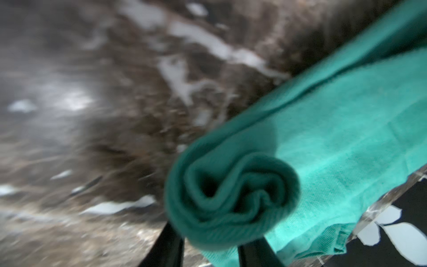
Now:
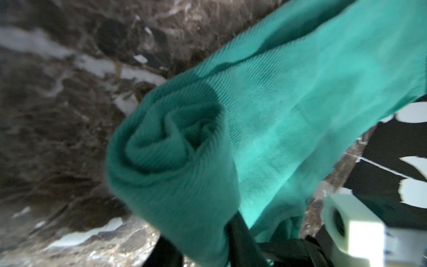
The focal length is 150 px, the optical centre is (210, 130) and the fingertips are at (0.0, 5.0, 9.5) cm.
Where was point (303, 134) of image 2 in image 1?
[385, 148]
